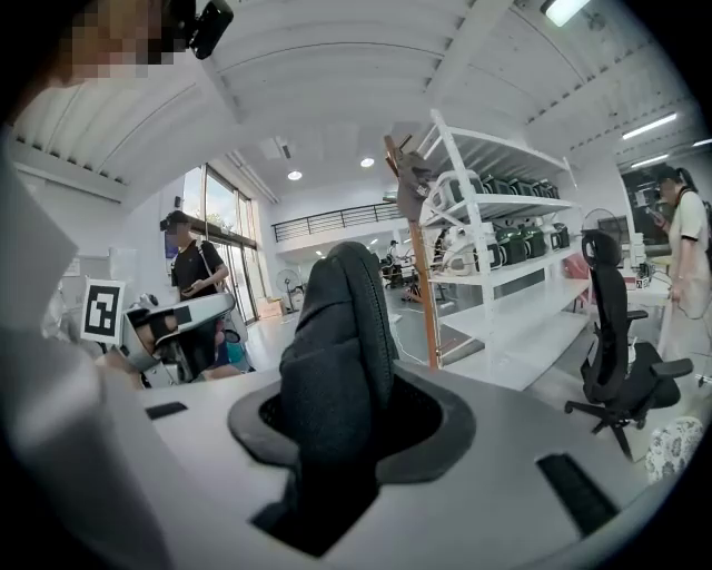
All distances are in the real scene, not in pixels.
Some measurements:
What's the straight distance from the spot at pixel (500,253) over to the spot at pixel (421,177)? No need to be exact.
32 inches
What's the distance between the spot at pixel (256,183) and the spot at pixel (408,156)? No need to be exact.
256 inches
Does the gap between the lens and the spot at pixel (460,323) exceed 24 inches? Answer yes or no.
Yes
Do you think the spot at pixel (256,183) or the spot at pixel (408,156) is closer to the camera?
The spot at pixel (408,156)
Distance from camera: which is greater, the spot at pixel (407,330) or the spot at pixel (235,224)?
The spot at pixel (235,224)
